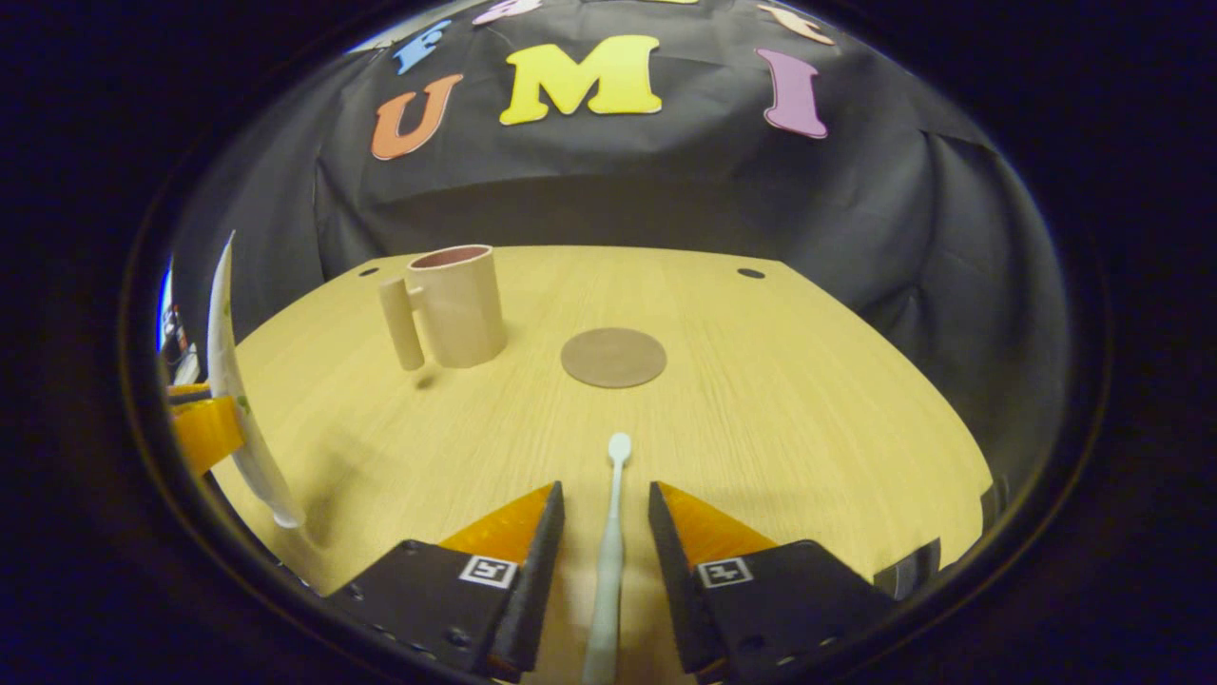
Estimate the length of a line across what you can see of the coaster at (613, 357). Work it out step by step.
Actual span: about 8.8 cm
Edge pixels: (560, 358), (666, 358)
Span in pixels = 666 - 560 = 106 px
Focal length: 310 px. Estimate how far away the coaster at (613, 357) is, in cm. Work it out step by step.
Depth = focal length * actual span / span in pixels = 310 * 8.8 / 106 = 25.7 cm
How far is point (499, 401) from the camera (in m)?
0.20
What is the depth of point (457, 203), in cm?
59.9
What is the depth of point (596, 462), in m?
0.16
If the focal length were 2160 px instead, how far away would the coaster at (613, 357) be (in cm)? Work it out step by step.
Depth = focal length * actual span / span in pixels = 2160 * 8.8 / 106 = 179.3 cm
